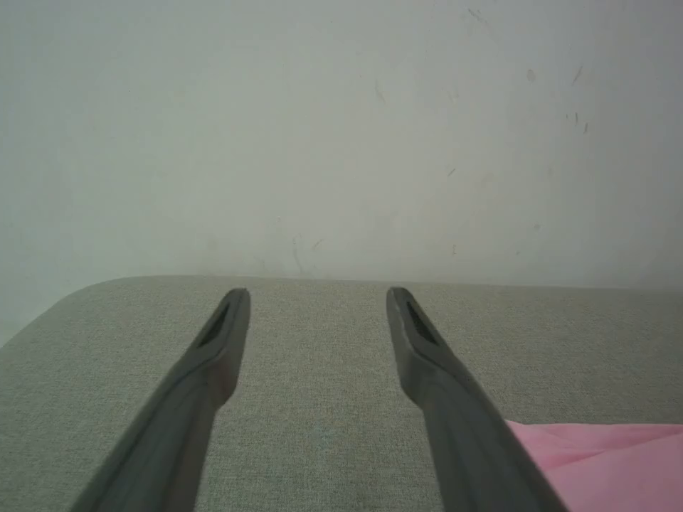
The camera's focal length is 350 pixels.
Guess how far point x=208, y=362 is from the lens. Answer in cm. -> 7.5 cm
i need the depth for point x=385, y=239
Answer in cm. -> 58.4 cm
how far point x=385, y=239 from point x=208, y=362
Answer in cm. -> 52.1 cm
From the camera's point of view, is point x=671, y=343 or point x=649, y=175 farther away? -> point x=649, y=175
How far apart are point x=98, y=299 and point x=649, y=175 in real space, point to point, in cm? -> 80.0 cm
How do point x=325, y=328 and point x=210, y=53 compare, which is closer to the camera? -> point x=325, y=328
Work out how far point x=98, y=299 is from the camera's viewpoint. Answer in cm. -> 42.4 cm
